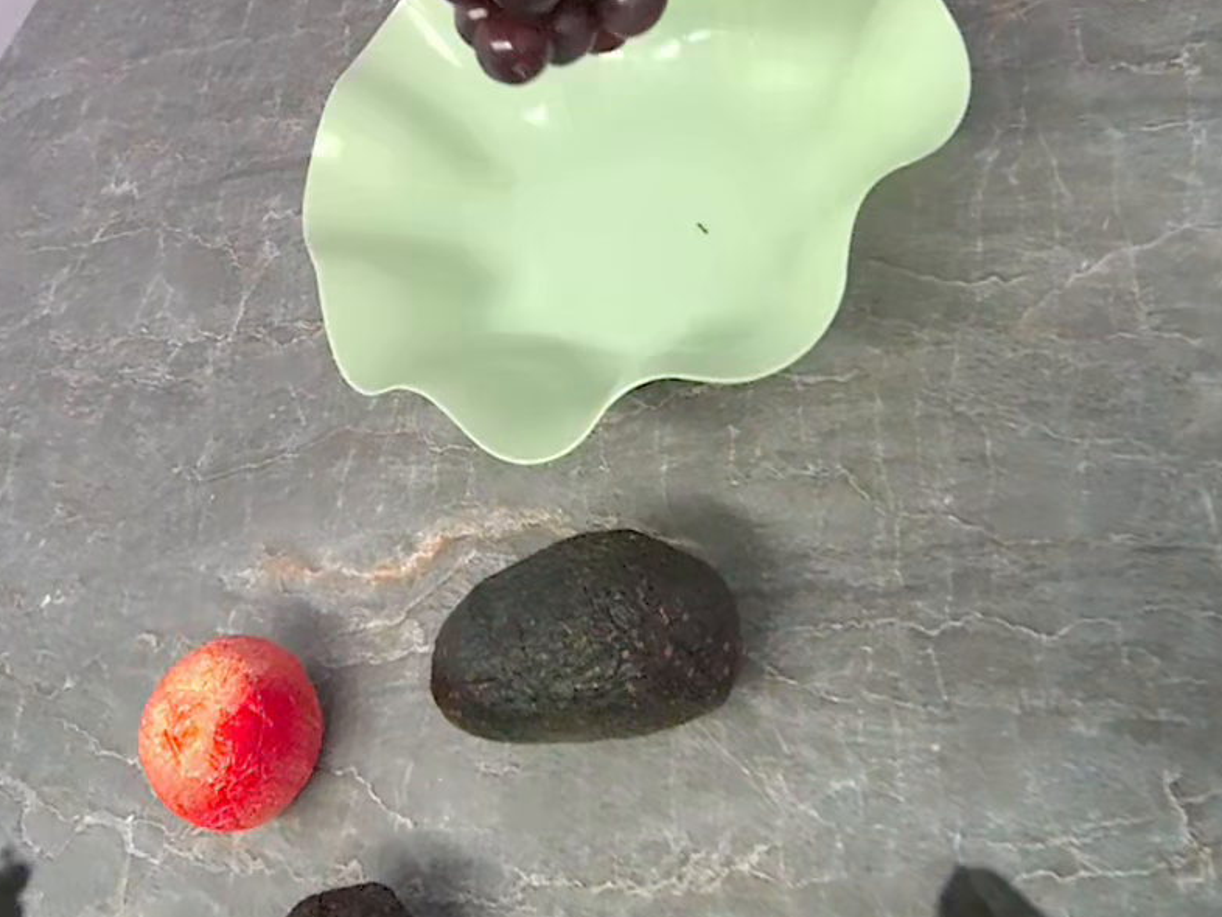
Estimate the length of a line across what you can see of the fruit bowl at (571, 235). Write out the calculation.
Physical span ≈ 20.9 cm
Edges: (321, 307), (946, 6)
Span in pixels = √((946 - 321)² + (307 - 6)²) = 694 px
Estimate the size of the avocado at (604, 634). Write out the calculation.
Physical span ≈ 8.5 cm
Edges: (435, 649), (738, 623)
Span in pixels = √((738 - 435)² + (649 - 623)²) = 304 px
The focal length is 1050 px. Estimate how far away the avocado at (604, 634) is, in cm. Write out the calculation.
Depth = focal length × physical span / span in pixels = 1050 × 8.5 / 304 = 29.4 cm
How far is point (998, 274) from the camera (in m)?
0.313
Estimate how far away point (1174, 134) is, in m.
0.306
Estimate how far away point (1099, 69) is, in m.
0.326
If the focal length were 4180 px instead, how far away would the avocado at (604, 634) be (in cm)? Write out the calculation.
Depth = focal length × physical span / span in pixels = 4180 × 8.5 / 304 = 116.9 cm
